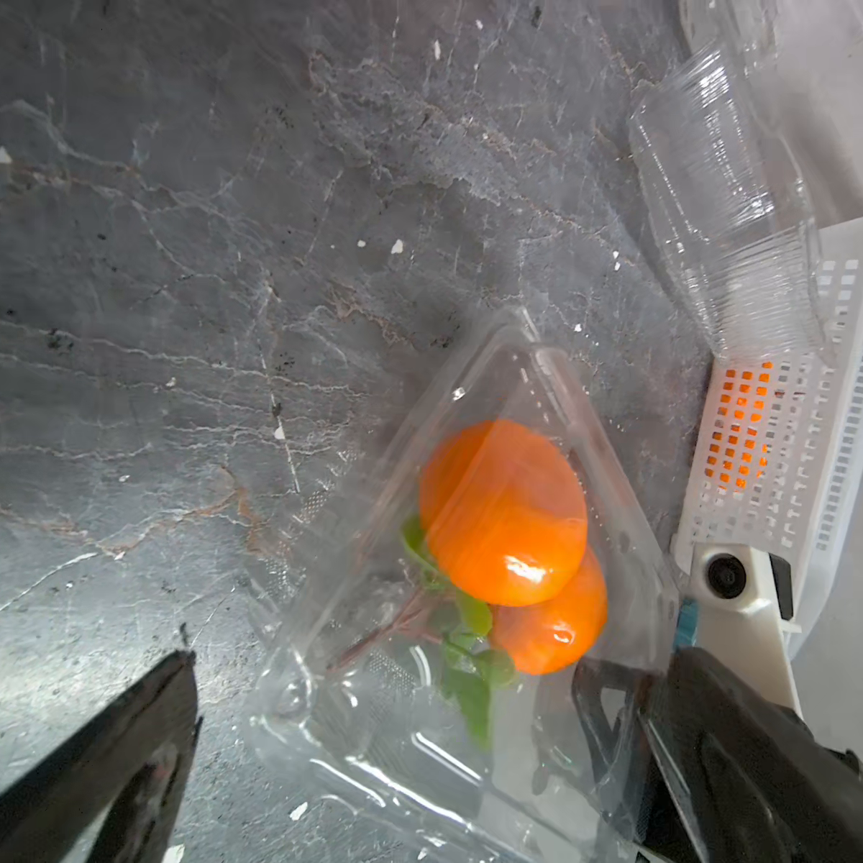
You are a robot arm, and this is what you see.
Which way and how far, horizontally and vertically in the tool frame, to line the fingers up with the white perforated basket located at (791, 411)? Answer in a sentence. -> To line the gripper up with the white perforated basket located at (791, 411) in its own frame, it should move 0.276m right and 0.081m down.
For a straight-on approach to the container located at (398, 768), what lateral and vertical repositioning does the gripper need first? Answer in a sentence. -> Before approaching the container located at (398, 768), the arm must first move 0.019m left and 0.167m down.
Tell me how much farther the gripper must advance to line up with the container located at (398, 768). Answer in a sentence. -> The along-axis distance from the fingertips to the container located at (398, 768) works out to 0.077m.
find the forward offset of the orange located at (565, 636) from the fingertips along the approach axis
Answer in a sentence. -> The fingertips would draw even with the orange located at (565, 636) after a forward move of 0.074m.
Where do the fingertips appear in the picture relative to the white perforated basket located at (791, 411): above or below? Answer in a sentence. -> In the picture, the fingertips are below the white perforated basket located at (791, 411).
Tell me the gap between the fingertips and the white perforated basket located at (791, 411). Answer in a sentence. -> The gap between the jaw tips and the white perforated basket located at (791, 411) is about 0.397m.
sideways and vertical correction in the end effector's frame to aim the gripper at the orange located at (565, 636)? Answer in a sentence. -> To center the orange located at (565, 636) on the tool axis, the gripper moves 0.052m right and 0.076m down.
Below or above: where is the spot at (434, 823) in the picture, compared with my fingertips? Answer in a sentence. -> The spot at (434, 823) appears below the fingertips in the picture.
